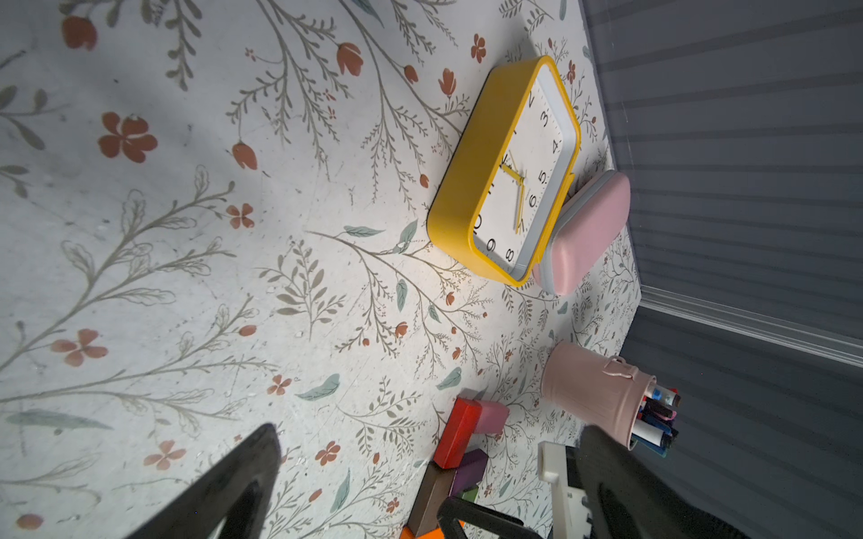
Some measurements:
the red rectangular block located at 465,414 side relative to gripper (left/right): right
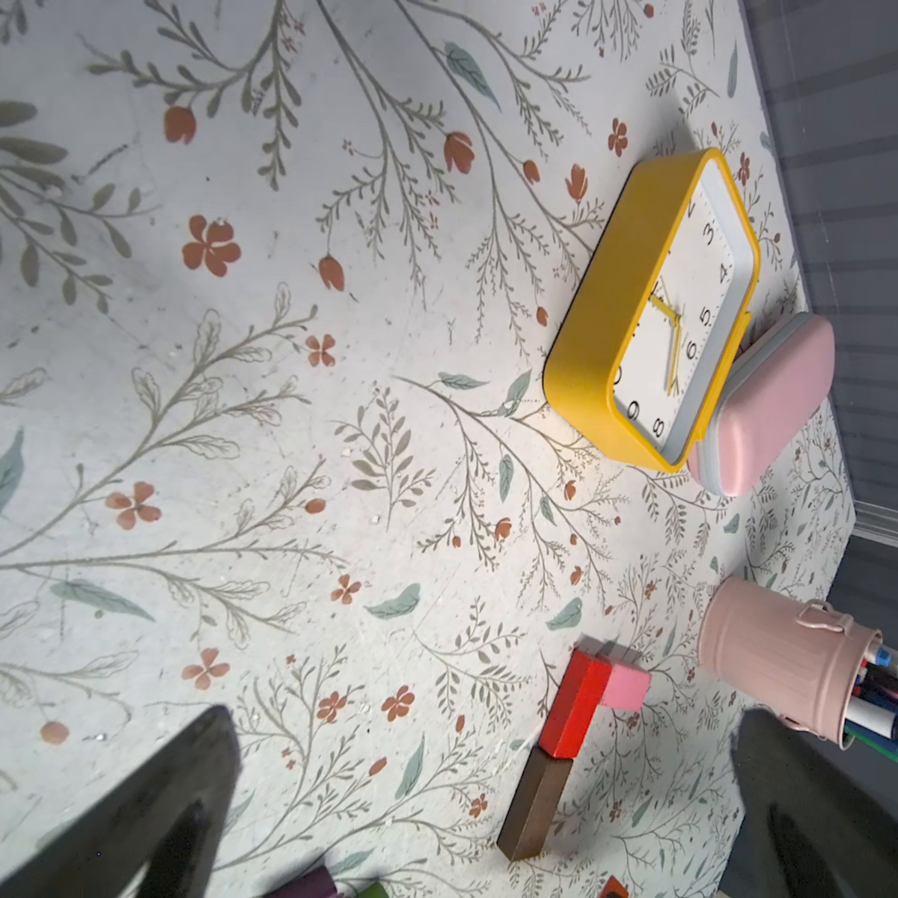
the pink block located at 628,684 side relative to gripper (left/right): right
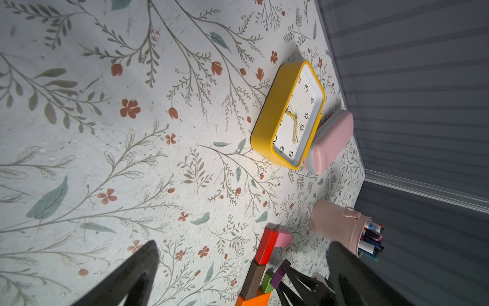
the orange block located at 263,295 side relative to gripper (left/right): right
